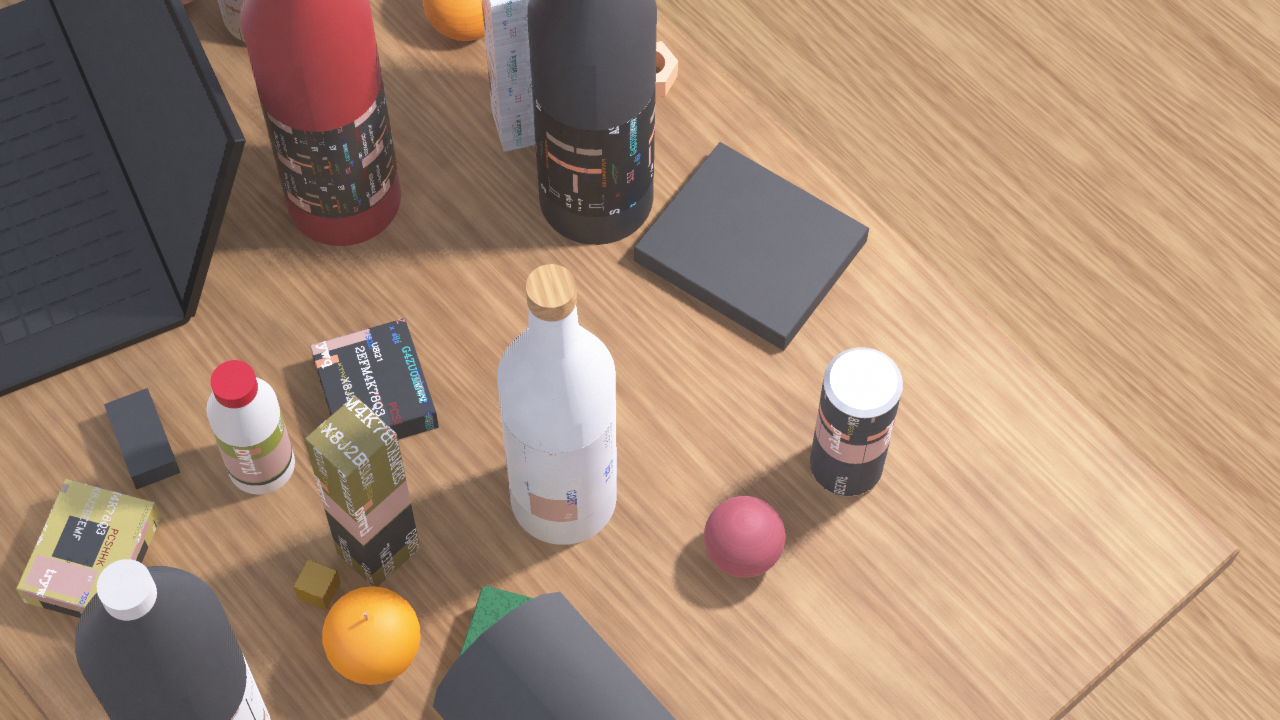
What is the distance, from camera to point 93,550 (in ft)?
5.08

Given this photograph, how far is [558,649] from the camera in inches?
37.59

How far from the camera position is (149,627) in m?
1.25

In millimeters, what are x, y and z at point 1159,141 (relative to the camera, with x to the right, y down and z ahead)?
(633, -266, 2724)

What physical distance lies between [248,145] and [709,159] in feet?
1.18

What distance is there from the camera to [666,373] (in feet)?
5.40

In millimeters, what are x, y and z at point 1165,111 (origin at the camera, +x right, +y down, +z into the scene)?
(645, -305, 2745)

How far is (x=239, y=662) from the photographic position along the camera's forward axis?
134.4cm

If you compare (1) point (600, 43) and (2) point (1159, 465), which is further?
(2) point (1159, 465)

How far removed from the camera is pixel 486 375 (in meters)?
1.64

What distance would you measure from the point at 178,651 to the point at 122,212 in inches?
20.67

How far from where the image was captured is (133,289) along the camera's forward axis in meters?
1.66

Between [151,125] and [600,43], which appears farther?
[151,125]

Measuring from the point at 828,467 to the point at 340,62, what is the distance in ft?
1.43

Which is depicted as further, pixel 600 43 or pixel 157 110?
pixel 157 110

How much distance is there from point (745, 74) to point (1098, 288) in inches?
20.04

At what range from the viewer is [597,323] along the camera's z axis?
166.5 cm
